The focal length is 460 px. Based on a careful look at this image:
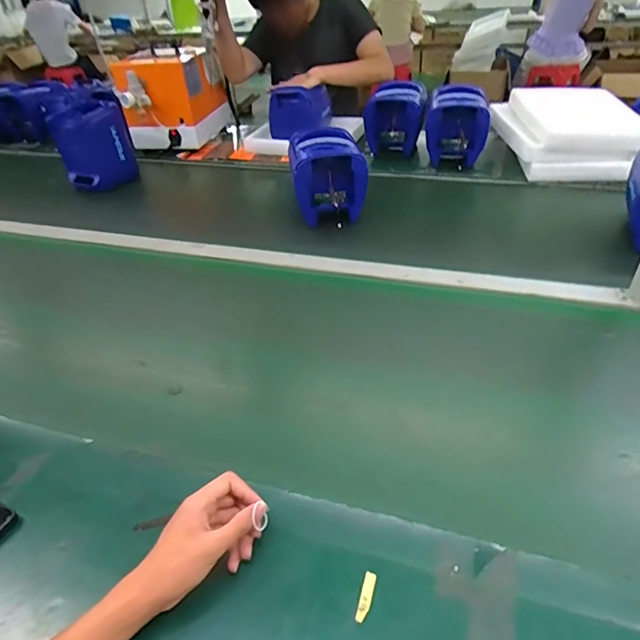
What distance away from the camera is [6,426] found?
2.249 ft

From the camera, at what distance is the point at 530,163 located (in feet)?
4.149

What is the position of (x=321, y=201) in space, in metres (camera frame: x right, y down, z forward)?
(0.004, -0.292, 1.136)

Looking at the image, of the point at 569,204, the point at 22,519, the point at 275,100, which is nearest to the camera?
the point at 22,519

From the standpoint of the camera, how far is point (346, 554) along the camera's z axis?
488 mm

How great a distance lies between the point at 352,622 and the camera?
17.29 inches

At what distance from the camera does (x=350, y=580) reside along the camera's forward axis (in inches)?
18.41

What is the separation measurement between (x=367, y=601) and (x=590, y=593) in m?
0.216

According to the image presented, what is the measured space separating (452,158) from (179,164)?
917 mm

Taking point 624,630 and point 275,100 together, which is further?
point 275,100

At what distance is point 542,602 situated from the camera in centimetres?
44.3

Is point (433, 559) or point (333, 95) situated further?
point (333, 95)

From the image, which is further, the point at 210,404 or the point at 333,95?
the point at 333,95

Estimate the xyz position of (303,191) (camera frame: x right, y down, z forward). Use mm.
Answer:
(-39, -308, 1100)

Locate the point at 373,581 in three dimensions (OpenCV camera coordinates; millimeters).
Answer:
(54, 266, 468)

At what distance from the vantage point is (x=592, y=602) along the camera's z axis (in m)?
0.437

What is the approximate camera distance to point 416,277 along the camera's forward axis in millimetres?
923

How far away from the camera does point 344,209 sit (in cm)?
111.8

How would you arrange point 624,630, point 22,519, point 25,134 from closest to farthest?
point 624,630, point 22,519, point 25,134

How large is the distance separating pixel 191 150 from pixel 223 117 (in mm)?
321

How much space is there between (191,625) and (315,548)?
13.9 centimetres

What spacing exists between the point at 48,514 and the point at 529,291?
0.845 meters

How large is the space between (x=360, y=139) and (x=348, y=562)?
4.724 feet
